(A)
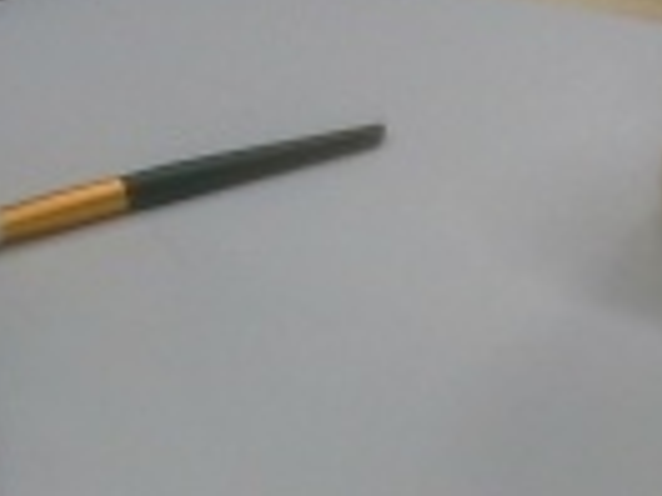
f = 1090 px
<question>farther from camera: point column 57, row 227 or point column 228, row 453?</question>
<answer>Point column 57, row 227.</answer>
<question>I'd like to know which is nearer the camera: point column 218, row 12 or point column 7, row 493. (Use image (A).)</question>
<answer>Point column 7, row 493.</answer>
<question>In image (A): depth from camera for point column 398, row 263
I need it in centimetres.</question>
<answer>35.4 centimetres.</answer>
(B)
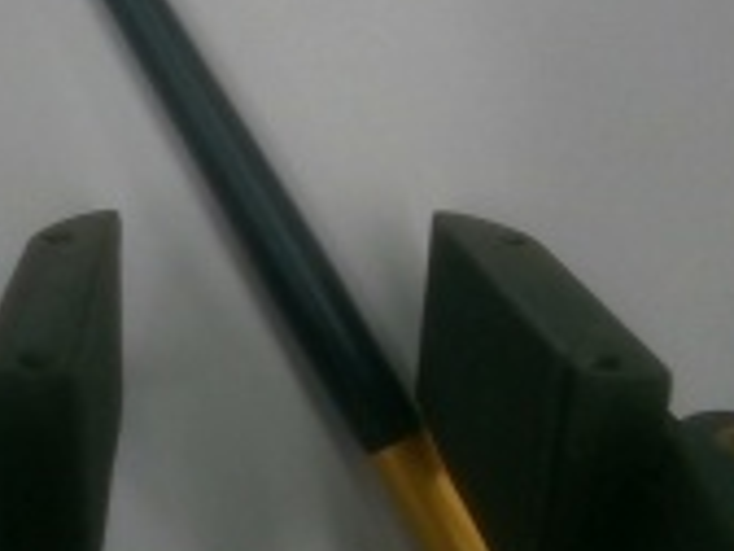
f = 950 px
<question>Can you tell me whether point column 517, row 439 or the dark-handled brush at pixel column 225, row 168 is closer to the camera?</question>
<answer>Point column 517, row 439.</answer>
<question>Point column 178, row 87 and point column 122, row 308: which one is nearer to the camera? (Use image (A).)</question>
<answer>Point column 122, row 308.</answer>
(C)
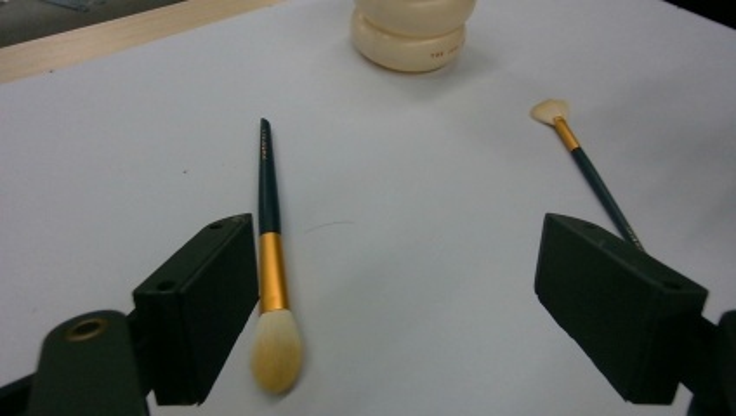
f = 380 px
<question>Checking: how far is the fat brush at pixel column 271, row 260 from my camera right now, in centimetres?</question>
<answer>20.0 centimetres.</answer>
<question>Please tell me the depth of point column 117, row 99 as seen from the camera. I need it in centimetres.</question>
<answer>28.2 centimetres.</answer>
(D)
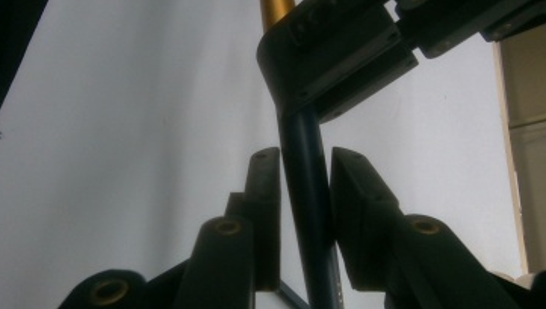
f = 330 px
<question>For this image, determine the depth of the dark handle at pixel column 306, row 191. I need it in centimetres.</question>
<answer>8.8 centimetres.</answer>
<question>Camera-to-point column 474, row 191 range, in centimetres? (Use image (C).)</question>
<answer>25.0 centimetres.</answer>
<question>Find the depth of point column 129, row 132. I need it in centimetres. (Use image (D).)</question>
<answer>13.9 centimetres.</answer>
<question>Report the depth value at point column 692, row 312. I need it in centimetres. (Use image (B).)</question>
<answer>12.4 centimetres.</answer>
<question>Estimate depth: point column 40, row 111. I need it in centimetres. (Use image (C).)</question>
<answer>26.9 centimetres.</answer>
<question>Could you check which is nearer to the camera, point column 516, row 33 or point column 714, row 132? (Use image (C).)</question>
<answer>Point column 714, row 132.</answer>
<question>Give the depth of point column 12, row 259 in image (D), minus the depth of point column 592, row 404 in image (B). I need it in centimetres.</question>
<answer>3.6 centimetres.</answer>
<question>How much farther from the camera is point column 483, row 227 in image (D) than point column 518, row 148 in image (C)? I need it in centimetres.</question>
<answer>7.0 centimetres.</answer>
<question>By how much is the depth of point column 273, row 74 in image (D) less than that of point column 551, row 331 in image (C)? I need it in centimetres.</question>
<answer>11.6 centimetres.</answer>
